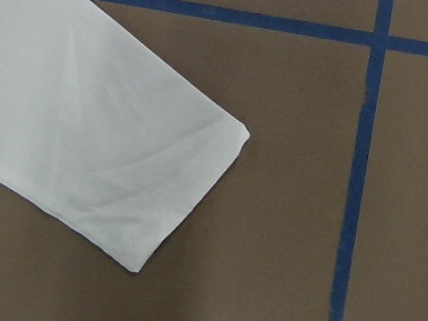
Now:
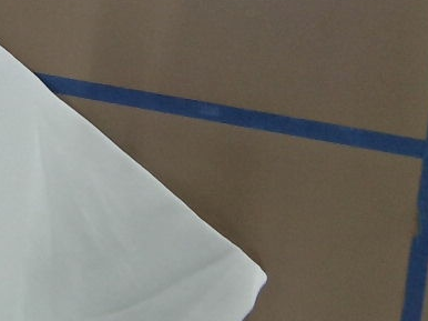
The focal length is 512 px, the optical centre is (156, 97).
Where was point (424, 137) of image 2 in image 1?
[371, 30]
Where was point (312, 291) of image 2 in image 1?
[284, 147]
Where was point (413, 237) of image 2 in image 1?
[362, 105]
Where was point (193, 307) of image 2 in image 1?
[192, 158]
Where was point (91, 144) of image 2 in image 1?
[115, 36]
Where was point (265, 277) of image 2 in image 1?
[248, 134]
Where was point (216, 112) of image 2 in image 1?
[213, 12]
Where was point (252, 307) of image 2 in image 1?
[237, 156]
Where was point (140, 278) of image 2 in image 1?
[151, 137]
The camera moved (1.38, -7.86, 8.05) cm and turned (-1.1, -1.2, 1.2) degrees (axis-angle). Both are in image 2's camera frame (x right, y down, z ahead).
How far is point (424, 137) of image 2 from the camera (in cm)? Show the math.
In image 1: (371, 30)
Lens distortion: small
Without the rotation = (371, 30) rotated by (1.1, 1.2, -1.2) degrees = (383, 15)
Parallax in y = 15 - 137 = -122 px
Pixels from centre = 15 - 97 = -82 px
Depth = (focal length × move down - pixels from centre × move ahead) / parallax = (512 × (-7.86) - (-82) × 8.05) / (-122) = (-4024.32 - (-660.1)) / (-122) = -3364.22 / (-122) = 27.6 cm
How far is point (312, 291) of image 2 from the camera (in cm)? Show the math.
In image 1: (284, 147)
Lens distortion: small
Without the rotation = (284, 147) rotated by (1.1, 1.2, -1.2) degrees = (296, 135)
Parallax in y = 135 - 291 = -156 px
Pixels from centre = 135 - 97 = 38 px
Depth = (focal length × move down - pixels from centre × move ahead) / parallax = (512 × (-7.86) - 38 × 8.05) / (-156) = (-4024.32 - 305.9) / (-156) = -4330.22 / (-156) = 27.8 cm
